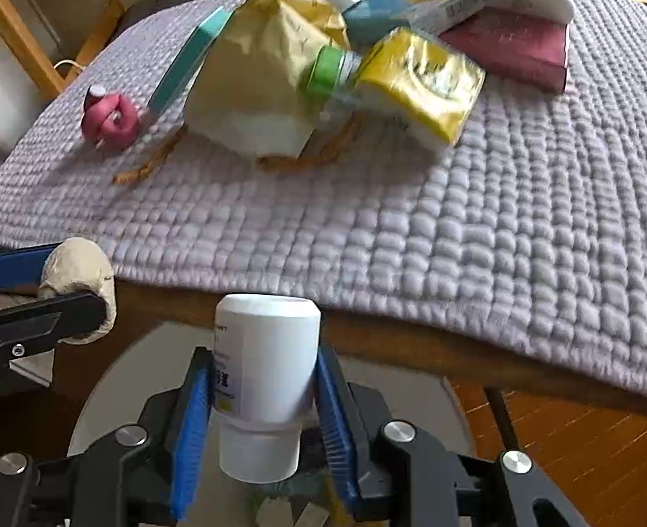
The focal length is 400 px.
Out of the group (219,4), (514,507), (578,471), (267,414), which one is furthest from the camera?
(578,471)

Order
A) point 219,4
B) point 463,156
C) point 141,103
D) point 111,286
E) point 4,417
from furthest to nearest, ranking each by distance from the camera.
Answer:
1. point 4,417
2. point 219,4
3. point 141,103
4. point 463,156
5. point 111,286

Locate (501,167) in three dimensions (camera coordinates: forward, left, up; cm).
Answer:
(18.0, -8.9, 4.7)

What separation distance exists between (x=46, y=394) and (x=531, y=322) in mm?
1533

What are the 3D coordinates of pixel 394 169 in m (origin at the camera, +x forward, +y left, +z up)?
(0.192, -0.035, 0.046)

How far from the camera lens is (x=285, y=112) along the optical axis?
20.0 centimetres

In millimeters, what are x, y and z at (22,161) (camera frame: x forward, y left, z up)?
(307, 296, 104)

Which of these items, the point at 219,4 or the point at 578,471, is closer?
the point at 219,4

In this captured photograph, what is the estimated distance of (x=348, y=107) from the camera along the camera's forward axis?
200 millimetres

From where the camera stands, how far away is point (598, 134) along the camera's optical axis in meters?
0.182

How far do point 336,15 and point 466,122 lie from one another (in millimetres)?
118

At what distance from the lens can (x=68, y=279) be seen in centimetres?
12.9

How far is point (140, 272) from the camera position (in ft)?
0.627

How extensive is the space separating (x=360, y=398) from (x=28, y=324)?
0.109 m

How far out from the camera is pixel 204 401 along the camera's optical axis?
0.096 metres

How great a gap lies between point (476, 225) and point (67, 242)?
17.4cm

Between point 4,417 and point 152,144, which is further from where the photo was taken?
point 4,417

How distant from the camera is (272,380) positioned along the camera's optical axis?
0.102 meters

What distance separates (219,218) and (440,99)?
0.126 meters

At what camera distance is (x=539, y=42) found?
8.07 inches

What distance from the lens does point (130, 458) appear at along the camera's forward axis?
6.5 cm

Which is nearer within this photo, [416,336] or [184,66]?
[416,336]

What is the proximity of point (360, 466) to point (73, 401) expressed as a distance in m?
1.410
